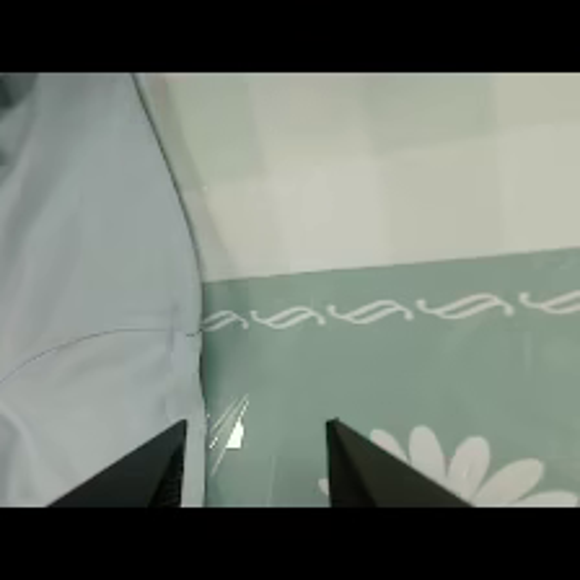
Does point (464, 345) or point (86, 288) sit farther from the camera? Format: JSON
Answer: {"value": "point (86, 288)"}
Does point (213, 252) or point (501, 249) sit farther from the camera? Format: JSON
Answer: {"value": "point (213, 252)"}
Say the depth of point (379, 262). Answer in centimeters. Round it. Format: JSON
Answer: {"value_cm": 24}
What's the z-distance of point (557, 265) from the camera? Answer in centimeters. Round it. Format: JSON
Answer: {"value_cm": 22}
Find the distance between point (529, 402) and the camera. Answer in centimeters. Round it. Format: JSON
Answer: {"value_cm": 24}
